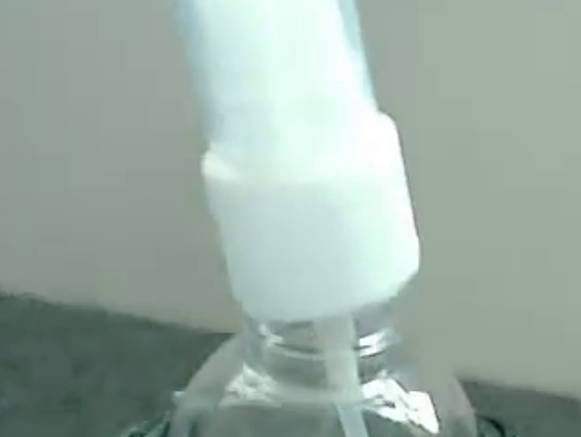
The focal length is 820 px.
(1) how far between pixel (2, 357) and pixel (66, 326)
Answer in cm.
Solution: 3.0 cm
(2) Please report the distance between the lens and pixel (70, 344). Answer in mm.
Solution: 360 mm
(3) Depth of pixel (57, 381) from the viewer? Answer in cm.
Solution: 34.0 cm
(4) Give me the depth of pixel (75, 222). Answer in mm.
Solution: 363 mm
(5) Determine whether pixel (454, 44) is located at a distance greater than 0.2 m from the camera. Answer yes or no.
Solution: Yes
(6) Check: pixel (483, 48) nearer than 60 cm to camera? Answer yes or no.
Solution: Yes
